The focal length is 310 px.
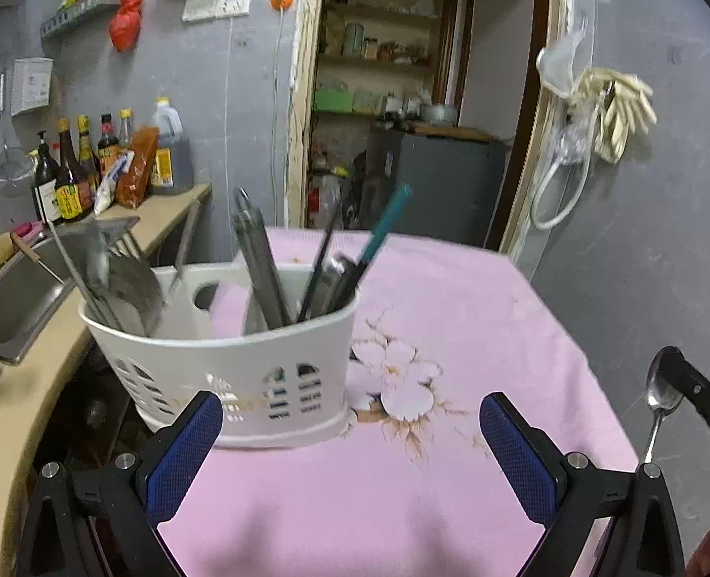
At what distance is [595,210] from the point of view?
0.67 m

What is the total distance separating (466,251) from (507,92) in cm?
108.9

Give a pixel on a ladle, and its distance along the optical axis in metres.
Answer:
[124, 287], 0.156 metres

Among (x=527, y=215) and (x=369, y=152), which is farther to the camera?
(x=369, y=152)

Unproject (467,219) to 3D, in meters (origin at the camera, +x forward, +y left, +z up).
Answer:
(1.260, -0.484, 0.302)

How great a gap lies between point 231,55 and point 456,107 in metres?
1.47

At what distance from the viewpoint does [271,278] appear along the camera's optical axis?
19.0 cm

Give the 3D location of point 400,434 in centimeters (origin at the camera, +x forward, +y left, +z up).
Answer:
(23.8, -3.8, -12.1)

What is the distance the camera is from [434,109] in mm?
1243

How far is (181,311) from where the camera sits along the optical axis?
0.19 meters

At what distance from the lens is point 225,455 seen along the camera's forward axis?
20.2cm

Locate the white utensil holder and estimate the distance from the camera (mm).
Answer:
(235, 358), 151 mm

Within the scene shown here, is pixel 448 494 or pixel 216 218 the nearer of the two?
pixel 448 494

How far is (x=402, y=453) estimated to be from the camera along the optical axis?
0.22 metres

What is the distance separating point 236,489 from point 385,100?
2.00m

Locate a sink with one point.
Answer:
[12, 297]

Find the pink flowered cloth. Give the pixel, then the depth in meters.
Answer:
[458,318], 0.375 meters

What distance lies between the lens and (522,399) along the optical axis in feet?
0.90

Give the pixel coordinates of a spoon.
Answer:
(661, 399)

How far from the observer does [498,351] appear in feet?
1.09

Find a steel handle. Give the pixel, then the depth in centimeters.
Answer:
(260,267), 18.4 centimeters

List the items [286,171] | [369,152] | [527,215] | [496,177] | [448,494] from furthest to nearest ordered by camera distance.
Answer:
[369,152] → [496,177] → [527,215] → [286,171] → [448,494]

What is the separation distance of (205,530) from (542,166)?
105.6cm
